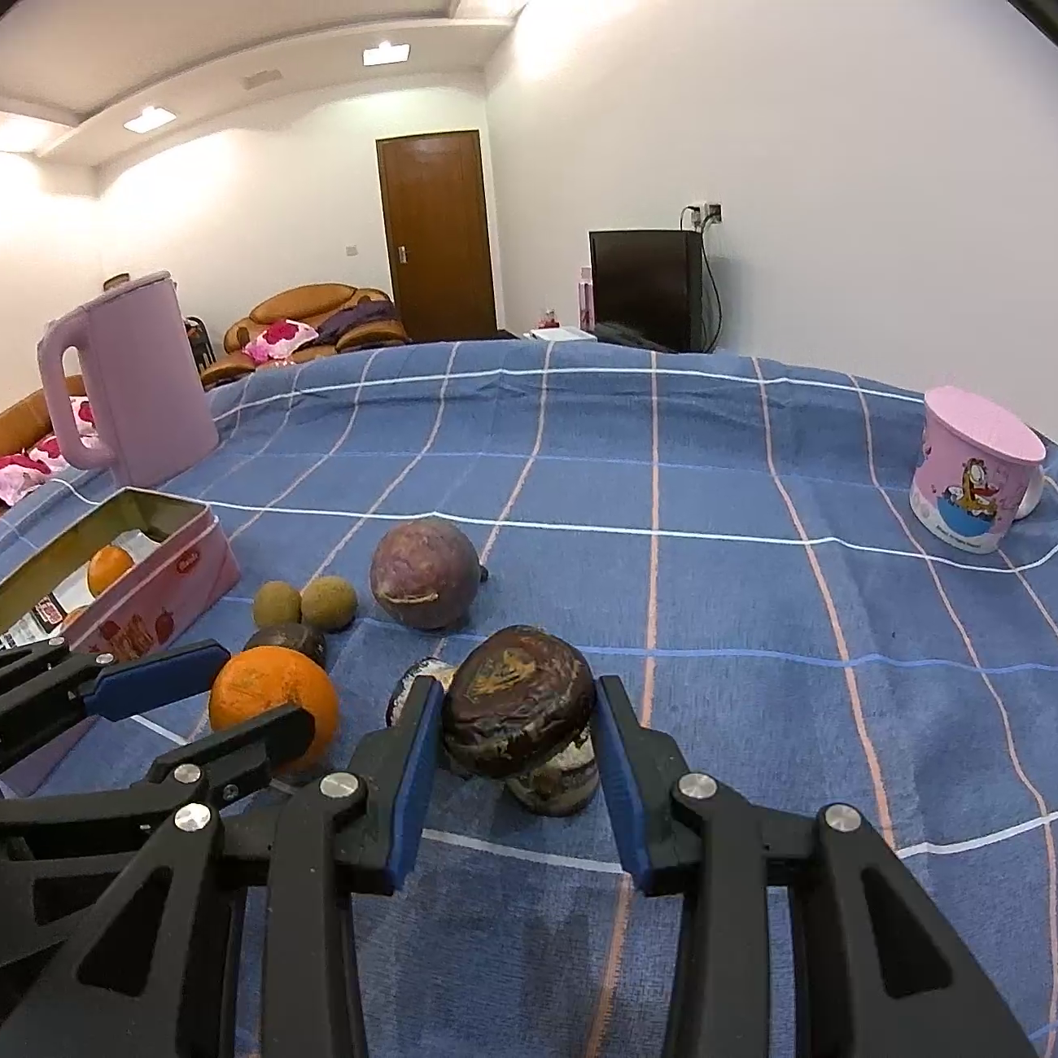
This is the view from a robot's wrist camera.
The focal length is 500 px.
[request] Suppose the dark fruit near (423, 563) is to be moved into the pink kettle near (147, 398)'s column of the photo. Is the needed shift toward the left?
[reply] yes
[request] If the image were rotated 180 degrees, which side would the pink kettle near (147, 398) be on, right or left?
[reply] right
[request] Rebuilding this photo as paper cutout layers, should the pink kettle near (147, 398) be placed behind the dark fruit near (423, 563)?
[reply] yes
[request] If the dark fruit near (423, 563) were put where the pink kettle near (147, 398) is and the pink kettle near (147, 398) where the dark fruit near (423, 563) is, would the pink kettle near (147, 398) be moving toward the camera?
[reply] yes
